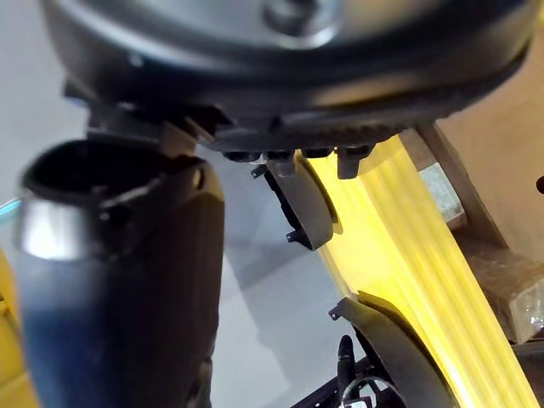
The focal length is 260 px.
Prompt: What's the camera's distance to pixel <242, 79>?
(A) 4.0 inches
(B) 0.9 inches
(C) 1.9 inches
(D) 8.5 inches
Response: C

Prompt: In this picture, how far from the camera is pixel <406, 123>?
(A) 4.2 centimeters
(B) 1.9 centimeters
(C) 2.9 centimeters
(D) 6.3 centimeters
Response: D

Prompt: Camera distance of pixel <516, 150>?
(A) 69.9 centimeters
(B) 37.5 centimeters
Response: B

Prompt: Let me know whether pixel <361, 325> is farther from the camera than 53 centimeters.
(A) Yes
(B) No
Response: B

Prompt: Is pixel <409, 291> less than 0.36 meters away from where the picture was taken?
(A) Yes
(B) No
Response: A

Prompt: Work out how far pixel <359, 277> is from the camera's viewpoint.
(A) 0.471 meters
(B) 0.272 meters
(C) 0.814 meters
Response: B

